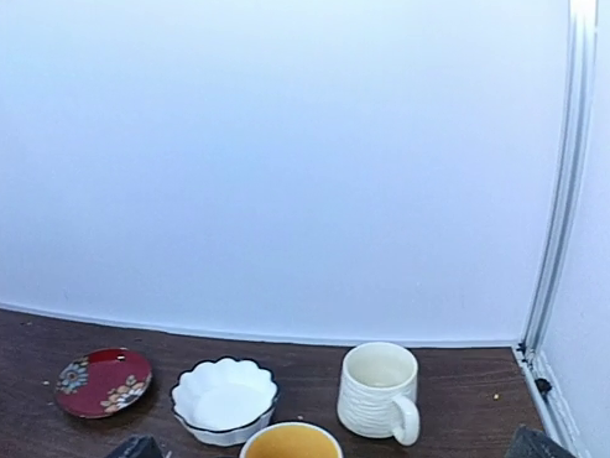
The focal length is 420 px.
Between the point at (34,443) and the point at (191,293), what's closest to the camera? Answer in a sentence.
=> It's the point at (34,443).
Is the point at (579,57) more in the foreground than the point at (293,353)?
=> yes
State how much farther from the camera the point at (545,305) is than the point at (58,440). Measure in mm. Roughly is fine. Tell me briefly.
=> 145 mm more distance.
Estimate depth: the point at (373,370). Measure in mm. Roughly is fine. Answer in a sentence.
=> It's roughly 507 mm from the lens.
